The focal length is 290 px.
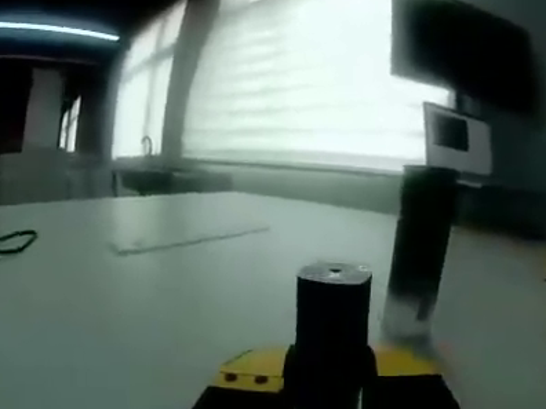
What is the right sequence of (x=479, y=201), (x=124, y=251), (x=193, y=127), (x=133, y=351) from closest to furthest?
(x=133, y=351) → (x=124, y=251) → (x=479, y=201) → (x=193, y=127)

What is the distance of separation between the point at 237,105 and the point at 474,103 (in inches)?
53.58

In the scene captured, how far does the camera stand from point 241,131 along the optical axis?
176.7 centimetres

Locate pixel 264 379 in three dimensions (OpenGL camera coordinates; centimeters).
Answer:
(-0.5, -5.8, -8.5)

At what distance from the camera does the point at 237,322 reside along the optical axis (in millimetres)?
236

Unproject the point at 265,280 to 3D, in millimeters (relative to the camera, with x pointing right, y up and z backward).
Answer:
(-10, -92, -348)

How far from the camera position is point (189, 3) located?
7.412 feet

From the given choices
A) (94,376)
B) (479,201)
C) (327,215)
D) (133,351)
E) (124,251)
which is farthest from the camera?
(479,201)

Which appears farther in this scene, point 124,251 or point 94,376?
point 124,251

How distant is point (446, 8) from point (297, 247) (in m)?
0.973

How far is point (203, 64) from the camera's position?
6.730 ft

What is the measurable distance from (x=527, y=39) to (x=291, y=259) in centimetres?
125.6

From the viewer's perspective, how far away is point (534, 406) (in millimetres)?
85

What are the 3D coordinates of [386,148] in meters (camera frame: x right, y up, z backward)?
(0.488, 0.254, -1.190)

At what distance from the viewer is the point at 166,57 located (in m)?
2.476

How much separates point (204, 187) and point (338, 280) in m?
1.948

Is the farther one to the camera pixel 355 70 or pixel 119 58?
pixel 119 58

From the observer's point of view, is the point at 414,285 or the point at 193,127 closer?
the point at 414,285

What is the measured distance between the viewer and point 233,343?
201 millimetres

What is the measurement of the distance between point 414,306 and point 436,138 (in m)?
0.867

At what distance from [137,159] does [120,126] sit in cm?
76.6

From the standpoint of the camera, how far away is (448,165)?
0.856 m

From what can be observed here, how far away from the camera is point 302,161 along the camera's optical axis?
58.62 inches
